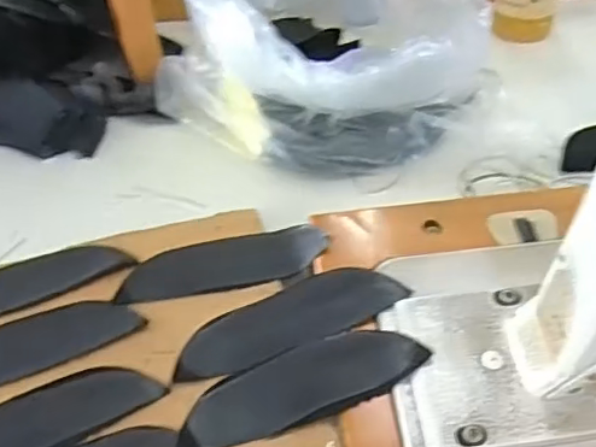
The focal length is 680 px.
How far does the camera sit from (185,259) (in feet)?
1.574

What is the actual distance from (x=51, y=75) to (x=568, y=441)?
52.9cm

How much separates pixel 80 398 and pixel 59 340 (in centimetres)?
5.1

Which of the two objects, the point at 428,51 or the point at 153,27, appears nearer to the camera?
the point at 428,51

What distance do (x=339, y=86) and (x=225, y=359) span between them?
224 millimetres

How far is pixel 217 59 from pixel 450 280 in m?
0.270

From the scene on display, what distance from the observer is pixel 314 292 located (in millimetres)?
440

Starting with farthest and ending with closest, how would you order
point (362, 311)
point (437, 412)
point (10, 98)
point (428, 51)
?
point (10, 98) → point (428, 51) → point (362, 311) → point (437, 412)

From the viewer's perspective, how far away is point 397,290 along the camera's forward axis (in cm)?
42.2

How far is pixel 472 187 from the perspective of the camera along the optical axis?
539mm

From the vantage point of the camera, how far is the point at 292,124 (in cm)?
55.9

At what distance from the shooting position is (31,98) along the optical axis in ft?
2.026

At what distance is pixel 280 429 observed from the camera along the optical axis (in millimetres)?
375

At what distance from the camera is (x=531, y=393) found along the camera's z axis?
364 mm

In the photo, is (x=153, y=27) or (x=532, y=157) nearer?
(x=532, y=157)

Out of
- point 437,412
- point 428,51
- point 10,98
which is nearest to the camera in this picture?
point 437,412

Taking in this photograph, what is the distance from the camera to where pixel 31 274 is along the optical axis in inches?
18.76

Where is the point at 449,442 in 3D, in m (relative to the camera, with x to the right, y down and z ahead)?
(0.081, 0.117, 0.353)

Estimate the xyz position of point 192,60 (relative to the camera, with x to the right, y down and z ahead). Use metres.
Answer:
(-0.086, -0.133, 0.587)

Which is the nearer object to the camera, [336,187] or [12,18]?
[336,187]

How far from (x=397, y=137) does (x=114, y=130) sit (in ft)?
0.803

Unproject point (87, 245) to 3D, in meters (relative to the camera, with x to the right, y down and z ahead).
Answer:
(-0.147, 0.016, 0.495)
